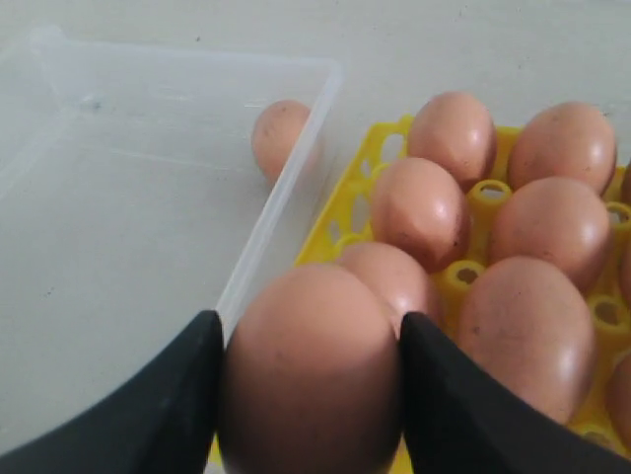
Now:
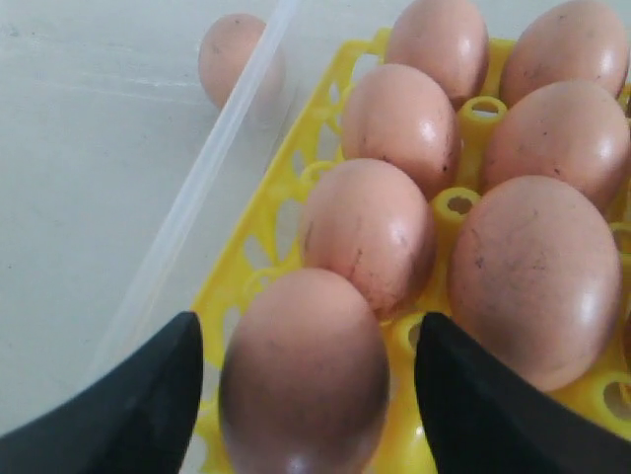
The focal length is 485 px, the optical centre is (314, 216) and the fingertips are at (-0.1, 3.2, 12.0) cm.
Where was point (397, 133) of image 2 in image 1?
[414, 215]
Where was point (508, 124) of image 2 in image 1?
[508, 210]
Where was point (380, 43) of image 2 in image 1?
[404, 126]
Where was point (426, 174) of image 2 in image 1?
[439, 247]
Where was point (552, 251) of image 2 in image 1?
[535, 324]
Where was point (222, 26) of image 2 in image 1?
[271, 113]
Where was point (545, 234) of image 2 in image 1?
[530, 309]
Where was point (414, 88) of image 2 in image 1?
[428, 178]
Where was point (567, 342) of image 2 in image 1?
[548, 398]
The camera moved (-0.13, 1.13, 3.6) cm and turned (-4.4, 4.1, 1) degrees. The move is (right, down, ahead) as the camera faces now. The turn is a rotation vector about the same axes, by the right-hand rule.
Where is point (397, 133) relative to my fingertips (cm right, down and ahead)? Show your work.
In image 1: (414, 215)
Lens distortion: small
With the camera's turn undone = (414, 215) rotated by (4.4, -4.1, -1) degrees = (378, 176)
Disparity in y = 176 - 133 = 43 px
Pixels from centre = 176 - 216 = -40 px
Depth = (focal length * move down - pixels from centre * move ahead) / disparity = (485 * 1.13 - (-40) * 3.6) / 43 = (548.05 - (-144)) / 43 = 692.05 / 43 = 16.1 cm
Right of the camera = (x - centre x) * depth / focal length = (397 - 314) * 16.1 / 485 = 2.8 cm
Down from the camera = (y - centre y) * depth / focal length = (133 - 216) * 16.1 / 485 = -2.8 cm
Offset = (right, down, depth) - fingertips = (2.8, -2.8, 16.1) - (-0.1, 3.2, 12.0) = (2.9, -6.0, 4.1) cm
Between the fingers? no
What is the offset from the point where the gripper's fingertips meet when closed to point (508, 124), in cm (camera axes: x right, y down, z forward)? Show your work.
In image 1: (508, 210)
Lens distortion: small
With the camera's turn undone = (508, 210) rotated by (4.4, -4.1, -1) degrees = (469, 170)
Disparity in y = 170 - 124 = 46 px
Pixels from centre = 170 - 216 = -46 px
Depth = (focal length * move down - pixels from centre * move ahead) / disparity = (485 * 1.13 - (-46) * 3.6) / 46 = (548.05 - (-165.6)) / 46 = 713.65 / 46 = 15.5 cm
Right of the camera = (x - centre x) * depth / focal length = (508 - 314) * 15.5 / 485 = 6.2 cm
Down from the camera = (y - centre y) * depth / focal length = (124 - 216) * 15.5 / 485 = -2.9 cm
Offset = (right, down, depth) - fingertips = (6.2, -2.9, 15.5) - (-0.1, 3.2, 12.0) = (6.3, -6.1, 3.5) cm
Between the fingers? no
